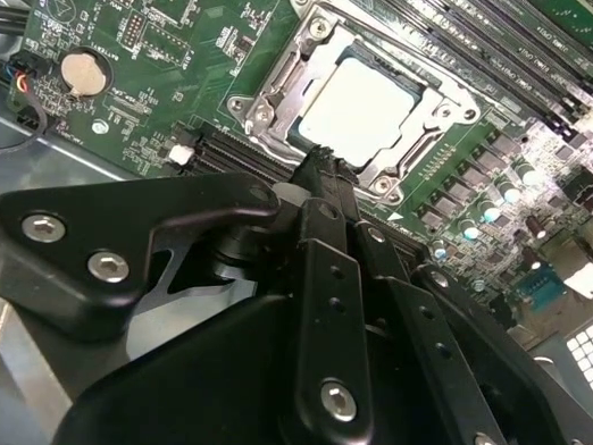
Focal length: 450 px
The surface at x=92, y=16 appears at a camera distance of 189 mm.
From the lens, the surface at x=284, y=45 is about 192 mm away.
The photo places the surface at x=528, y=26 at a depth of 184 mm.
